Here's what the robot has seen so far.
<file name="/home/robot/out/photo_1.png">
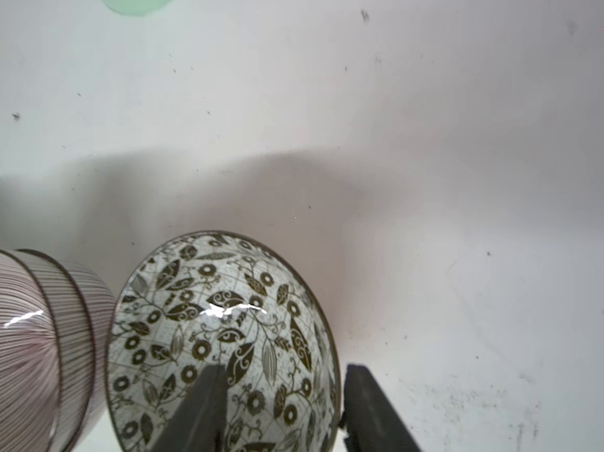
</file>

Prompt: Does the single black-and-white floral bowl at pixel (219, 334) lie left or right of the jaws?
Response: left

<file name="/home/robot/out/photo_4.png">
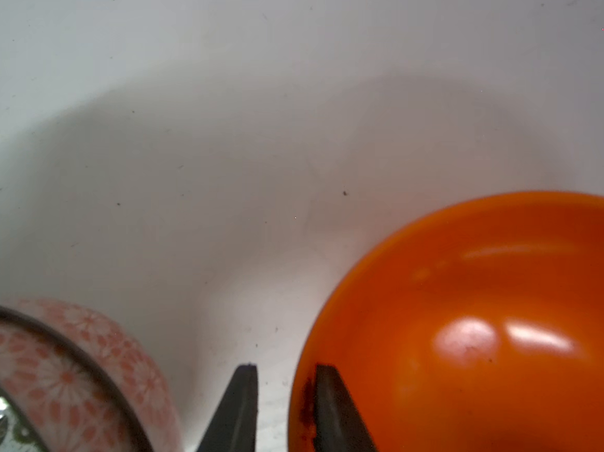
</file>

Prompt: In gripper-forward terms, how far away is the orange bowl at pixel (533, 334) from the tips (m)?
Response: 0.012 m

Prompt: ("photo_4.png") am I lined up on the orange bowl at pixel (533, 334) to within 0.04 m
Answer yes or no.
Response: no

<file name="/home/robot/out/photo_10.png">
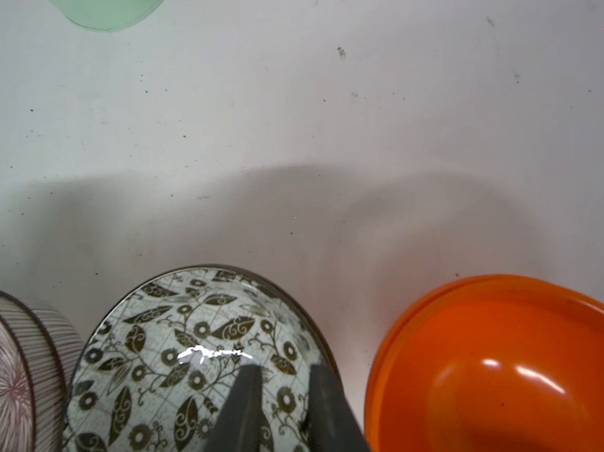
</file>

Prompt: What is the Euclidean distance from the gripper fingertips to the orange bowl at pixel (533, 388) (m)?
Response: 0.137 m

